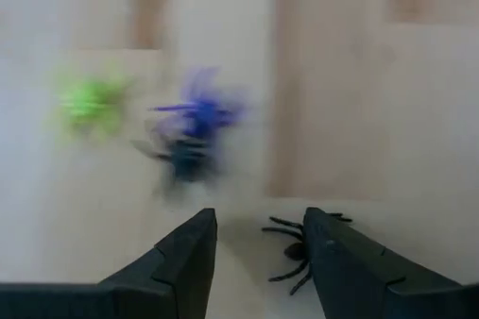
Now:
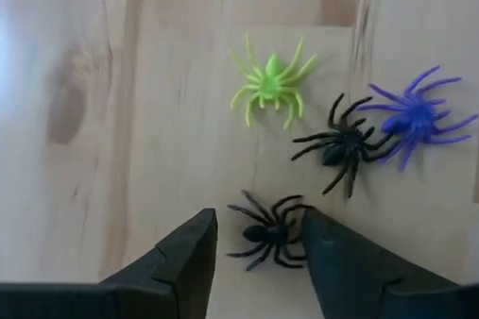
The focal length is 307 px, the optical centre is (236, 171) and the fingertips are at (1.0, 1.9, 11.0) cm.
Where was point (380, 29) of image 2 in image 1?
[181, 50]
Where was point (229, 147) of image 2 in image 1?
[56, 163]
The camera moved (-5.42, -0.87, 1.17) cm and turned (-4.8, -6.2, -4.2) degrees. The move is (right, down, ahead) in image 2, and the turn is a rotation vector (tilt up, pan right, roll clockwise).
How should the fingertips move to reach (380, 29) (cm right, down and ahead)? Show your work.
In image 1: (181, 50)
Lens distortion: small
Corrected for the turn = (181, 50) rotated by (4.8, 6.2, 4.2) degrees = (223, 18)
Parallax in x = 223 - 380 = -157 px
Pixels from centre = 223 - 236 = -13 px
Depth = (focal length * move right - pixels from centre * move ahead) / parallax = (307 * (-5.42) - (-13) * 1.17) / (-157) = (-1663.94 - (-15.21)) / (-157) = -1648.73 / (-157) = 10.5 cm
Right of the camera = (x - centre x) * depth / focal length = (380 - 236) * 10.5 / 307 = 4.9 cm
Down from the camera = (y - centre y) * depth / focal length = (29 - 171) * 10.5 / 307 = -4.9 cm
From the fingertips = (right, down, depth) - fingertips = (4.9, -4.9, 10.5) - (1.0, 1.9, 11.0) = (3.9, -6.8, -0.5) cm
Between the fingers? no
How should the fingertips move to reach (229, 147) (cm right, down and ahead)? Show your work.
In image 1: (56, 163)
Lens distortion: small
Corrected for the turn = (56, 163) rotated by (4.8, 6.2, 4.2) degrees = (99, 127)
Parallax in x = 99 - 229 = -130 px
Pixels from centre = 99 - 236 = -137 px
Depth = (focal length * move right - pixels from centre * move ahead) / parallax = (307 * (-5.42) - (-137) * 1.17) / (-130) = (-1663.94 - (-160.29)) / (-130) = -1503.65 / (-130) = 11.6 cm
Right of the camera = (x - centre x) * depth / focal length = (229 - 236) * 11.6 / 307 = -0.3 cm
Down from the camera = (y - centre y) * depth / focal length = (147 - 171) * 11.6 / 307 = -0.9 cm
From the fingertips = (right, down, depth) - fingertips = (-0.3, -0.9, 11.6) - (1.0, 1.9, 11.0) = (-1.3, -2.8, 0.6) cm
Between the fingers? no
